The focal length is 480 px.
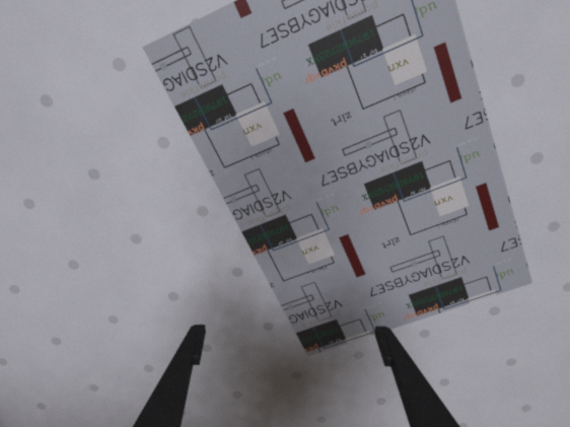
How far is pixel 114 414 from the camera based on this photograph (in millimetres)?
355

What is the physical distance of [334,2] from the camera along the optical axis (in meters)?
0.223

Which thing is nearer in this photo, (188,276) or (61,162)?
(61,162)

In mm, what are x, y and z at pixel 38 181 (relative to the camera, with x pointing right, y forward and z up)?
(-144, 275, 19)

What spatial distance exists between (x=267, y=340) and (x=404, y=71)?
0.632 feet

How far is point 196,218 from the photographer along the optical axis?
28.4cm

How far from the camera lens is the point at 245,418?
356 millimetres

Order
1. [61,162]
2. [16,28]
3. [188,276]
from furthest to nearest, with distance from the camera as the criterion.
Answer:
[188,276], [61,162], [16,28]

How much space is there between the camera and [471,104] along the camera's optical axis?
244mm

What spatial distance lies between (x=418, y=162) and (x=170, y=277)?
16.6 cm

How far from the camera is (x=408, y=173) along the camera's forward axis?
26.0cm

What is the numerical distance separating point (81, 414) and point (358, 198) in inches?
10.45

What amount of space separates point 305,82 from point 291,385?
215 millimetres

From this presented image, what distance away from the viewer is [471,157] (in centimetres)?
25.6

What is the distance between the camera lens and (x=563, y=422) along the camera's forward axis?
0.354 m

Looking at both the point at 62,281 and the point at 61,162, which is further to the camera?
the point at 62,281

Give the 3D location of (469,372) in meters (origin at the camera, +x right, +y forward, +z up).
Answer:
(0.127, 0.334, -0.110)
